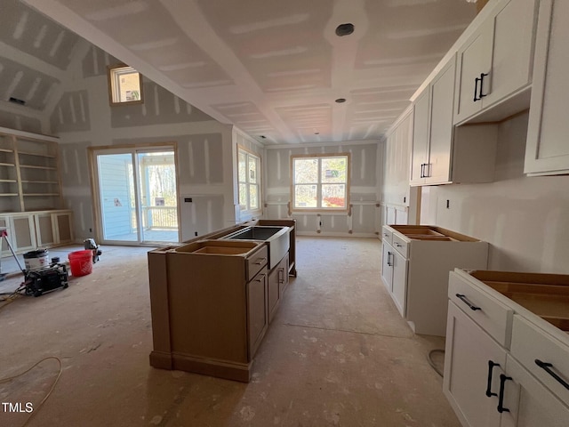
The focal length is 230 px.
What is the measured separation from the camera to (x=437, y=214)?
9.34 ft

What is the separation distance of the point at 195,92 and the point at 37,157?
512cm

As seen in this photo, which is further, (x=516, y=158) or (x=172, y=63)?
(x=172, y=63)

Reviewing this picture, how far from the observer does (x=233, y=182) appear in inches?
191

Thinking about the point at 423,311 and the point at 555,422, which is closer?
the point at 555,422

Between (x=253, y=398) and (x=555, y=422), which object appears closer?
(x=555, y=422)

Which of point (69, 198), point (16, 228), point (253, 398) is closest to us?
point (253, 398)

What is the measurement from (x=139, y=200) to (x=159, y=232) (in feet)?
6.63

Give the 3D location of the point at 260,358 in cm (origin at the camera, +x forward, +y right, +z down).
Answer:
(178, -18, 113)

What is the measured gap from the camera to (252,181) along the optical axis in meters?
6.07

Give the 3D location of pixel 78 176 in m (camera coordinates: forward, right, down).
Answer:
(5.55, -4.99, -0.90)

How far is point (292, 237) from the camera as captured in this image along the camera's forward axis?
3.40 m

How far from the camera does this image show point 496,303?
932 millimetres

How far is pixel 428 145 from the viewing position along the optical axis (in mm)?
2512

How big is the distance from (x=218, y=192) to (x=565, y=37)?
479cm

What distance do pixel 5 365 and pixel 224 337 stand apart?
172 centimetres

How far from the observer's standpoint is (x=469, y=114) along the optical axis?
5.77 ft

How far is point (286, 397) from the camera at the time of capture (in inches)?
57.2

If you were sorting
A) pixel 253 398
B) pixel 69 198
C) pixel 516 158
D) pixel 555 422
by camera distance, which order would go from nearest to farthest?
pixel 555 422, pixel 253 398, pixel 516 158, pixel 69 198

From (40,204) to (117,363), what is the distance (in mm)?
6017

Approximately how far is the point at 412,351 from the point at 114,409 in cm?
213

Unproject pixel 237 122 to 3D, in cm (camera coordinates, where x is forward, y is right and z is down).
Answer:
(452, -92, -180)

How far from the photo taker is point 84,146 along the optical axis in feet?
17.7
